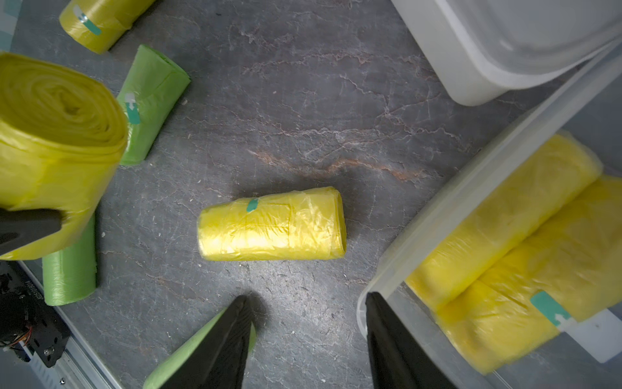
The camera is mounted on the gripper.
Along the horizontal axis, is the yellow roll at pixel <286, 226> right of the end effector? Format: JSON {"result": false}
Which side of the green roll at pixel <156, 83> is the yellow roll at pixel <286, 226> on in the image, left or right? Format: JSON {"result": "right"}
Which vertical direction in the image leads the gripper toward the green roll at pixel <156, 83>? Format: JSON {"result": "up"}
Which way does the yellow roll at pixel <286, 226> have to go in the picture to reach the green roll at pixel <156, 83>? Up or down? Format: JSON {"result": "up"}
